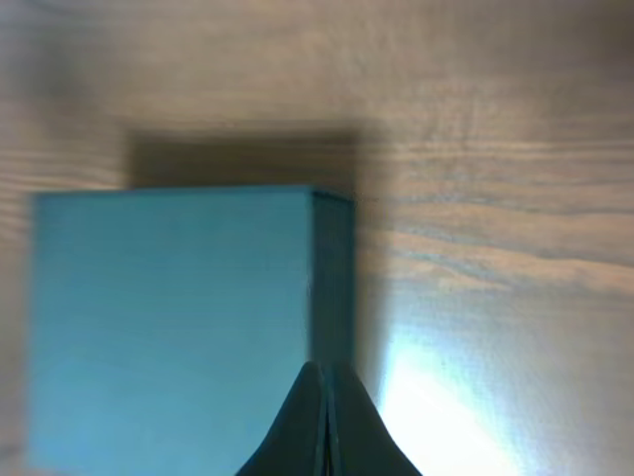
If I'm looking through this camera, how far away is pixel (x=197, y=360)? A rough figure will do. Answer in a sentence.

The z-distance from the camera to pixel (x=197, y=360) is 24 centimeters.

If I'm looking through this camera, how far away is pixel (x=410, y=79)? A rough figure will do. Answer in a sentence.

The z-distance from the camera to pixel (x=410, y=79) is 27 centimeters.

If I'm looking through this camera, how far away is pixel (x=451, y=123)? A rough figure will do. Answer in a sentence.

The z-distance from the camera to pixel (x=451, y=123) is 26 centimeters.

